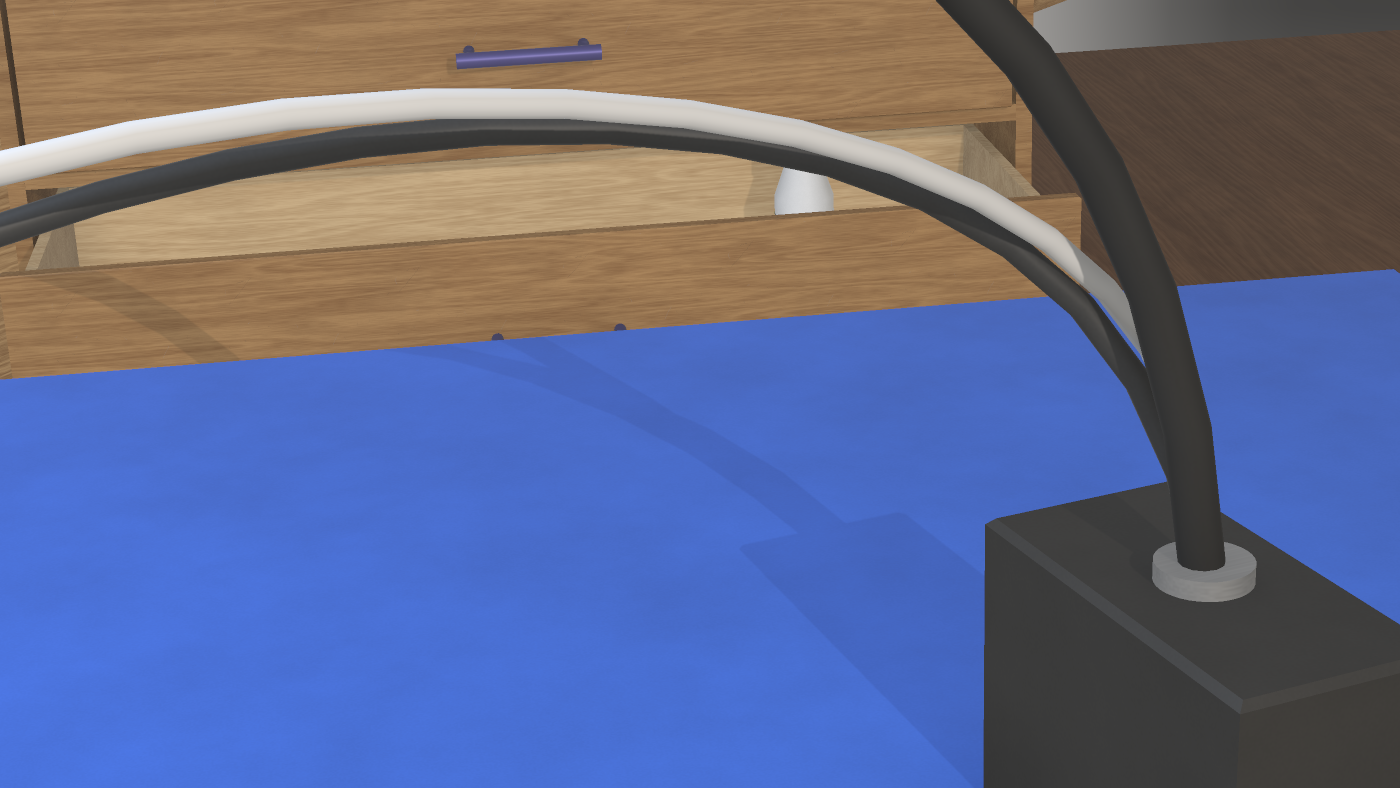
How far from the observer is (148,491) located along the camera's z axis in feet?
2.793

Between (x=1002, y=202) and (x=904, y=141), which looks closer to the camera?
(x=1002, y=202)

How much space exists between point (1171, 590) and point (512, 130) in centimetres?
18.7

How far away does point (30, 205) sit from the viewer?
19.17 inches

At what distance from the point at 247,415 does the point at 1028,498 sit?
29.9 centimetres

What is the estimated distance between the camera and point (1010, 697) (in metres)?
0.614

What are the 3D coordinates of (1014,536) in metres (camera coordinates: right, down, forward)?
(0.078, 0.035, 0.600)

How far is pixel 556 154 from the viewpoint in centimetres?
186.6

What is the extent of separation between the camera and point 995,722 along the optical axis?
2.049 feet

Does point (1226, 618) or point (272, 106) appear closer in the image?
point (272, 106)

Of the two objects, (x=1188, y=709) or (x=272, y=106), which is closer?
(x=272, y=106)

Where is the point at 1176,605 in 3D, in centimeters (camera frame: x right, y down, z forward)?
(11.0, 4.9, 56.0)

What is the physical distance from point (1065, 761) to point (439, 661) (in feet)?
0.693

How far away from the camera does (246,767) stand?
0.668 meters

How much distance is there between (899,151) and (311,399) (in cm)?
46.2

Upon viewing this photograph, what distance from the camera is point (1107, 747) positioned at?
1.876ft

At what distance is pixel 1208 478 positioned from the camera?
555 millimetres

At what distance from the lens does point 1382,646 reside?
538 mm

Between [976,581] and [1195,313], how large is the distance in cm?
26.8

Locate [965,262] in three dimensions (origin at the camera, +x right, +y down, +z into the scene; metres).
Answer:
(0.177, -0.088, 1.626)

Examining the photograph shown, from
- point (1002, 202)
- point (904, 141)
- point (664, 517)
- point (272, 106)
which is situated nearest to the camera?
point (272, 106)

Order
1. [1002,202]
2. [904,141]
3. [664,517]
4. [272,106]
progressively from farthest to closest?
[904,141] > [664,517] > [1002,202] > [272,106]

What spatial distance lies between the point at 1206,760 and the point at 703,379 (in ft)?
1.399
